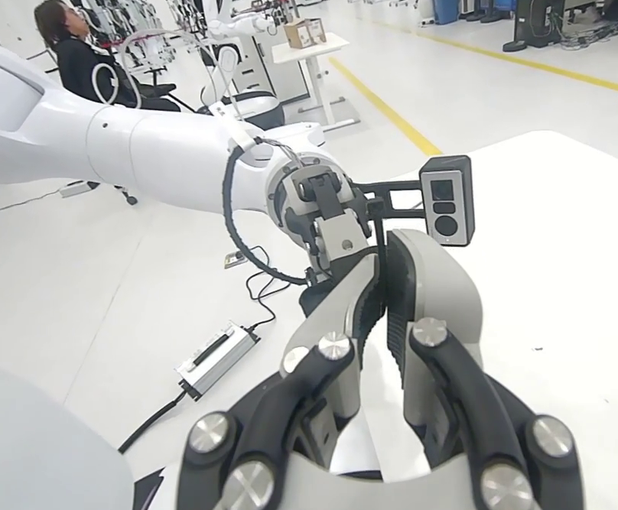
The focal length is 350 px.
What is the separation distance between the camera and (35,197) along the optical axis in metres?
3.645

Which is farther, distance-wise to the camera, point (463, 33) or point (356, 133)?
point (463, 33)

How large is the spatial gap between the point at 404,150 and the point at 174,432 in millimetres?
1939

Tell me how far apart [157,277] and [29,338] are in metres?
0.587

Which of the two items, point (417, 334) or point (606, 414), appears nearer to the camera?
point (417, 334)

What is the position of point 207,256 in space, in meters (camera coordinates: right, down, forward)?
(-0.510, 0.006, 2.003)

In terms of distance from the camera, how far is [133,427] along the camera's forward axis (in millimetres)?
1327

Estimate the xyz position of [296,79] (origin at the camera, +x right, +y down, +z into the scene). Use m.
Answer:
(-0.084, -1.804, 3.561)

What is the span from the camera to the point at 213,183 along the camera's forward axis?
0.347 metres

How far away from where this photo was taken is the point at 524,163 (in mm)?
611

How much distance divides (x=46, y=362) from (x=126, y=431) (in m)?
0.687

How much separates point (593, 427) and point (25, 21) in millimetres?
7134

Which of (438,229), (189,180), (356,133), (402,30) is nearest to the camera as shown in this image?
(438,229)

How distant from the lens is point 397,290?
0.108 m

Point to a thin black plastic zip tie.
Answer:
(386, 262)

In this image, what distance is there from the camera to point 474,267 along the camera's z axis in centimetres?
46.4

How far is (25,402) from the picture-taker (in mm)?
281

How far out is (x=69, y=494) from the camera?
0.285 meters
